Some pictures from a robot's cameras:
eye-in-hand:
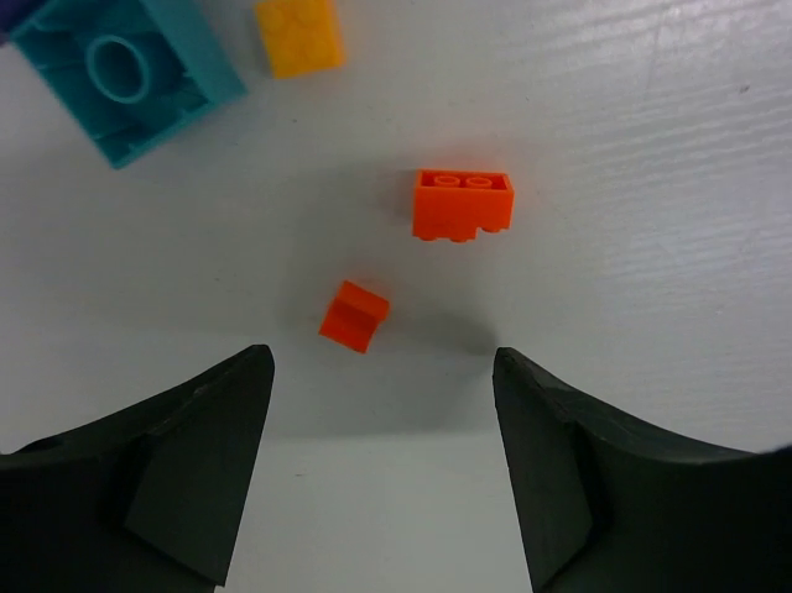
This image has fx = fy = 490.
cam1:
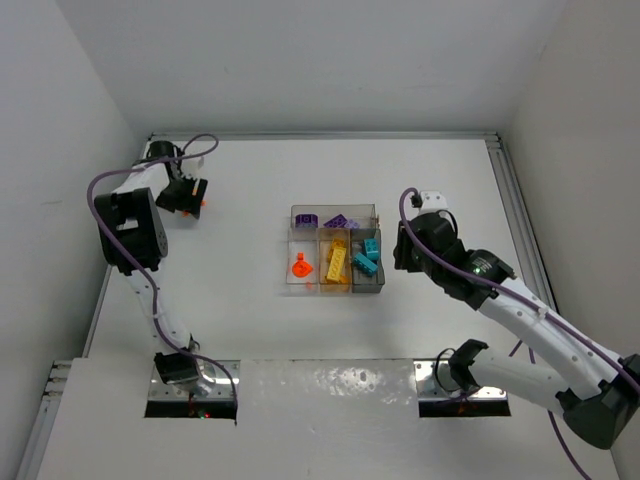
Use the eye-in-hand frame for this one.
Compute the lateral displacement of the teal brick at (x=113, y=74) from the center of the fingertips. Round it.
Left by 6 cm
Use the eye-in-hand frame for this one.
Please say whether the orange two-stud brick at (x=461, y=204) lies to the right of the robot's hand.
Yes
